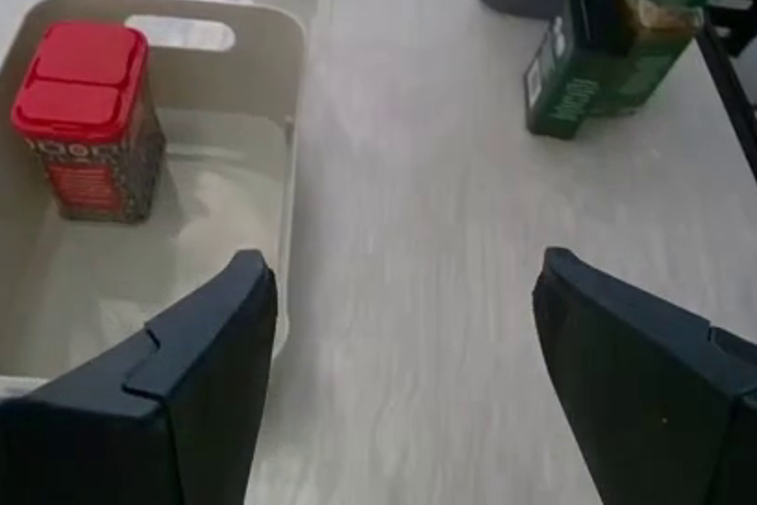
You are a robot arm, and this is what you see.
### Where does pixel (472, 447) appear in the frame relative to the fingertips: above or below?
Below.

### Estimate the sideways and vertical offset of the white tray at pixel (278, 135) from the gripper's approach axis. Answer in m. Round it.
0.05 metres left; 0.05 metres down.

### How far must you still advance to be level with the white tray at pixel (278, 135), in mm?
262 millimetres.

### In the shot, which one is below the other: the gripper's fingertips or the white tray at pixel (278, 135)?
The gripper's fingertips.

